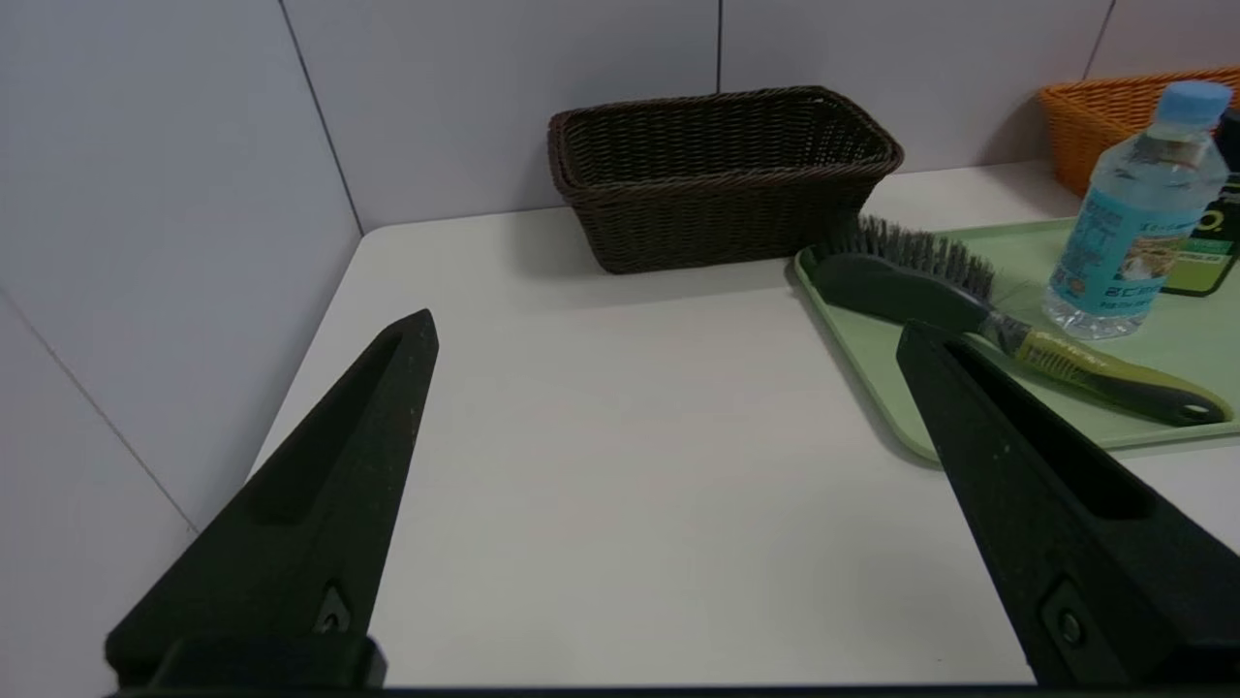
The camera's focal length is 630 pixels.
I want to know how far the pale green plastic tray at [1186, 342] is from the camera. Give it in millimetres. About 450 millimetres from the camera.
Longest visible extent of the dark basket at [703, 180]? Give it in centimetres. 27 centimetres, roughly.
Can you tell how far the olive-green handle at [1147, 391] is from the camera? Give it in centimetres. I'd estimate 39 centimetres.
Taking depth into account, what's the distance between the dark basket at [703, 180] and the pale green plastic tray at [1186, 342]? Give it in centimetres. Estimated: 37 centimetres.
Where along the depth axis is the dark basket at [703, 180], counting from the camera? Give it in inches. 19 inches.
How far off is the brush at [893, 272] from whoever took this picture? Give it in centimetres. I'd say 47 centimetres.
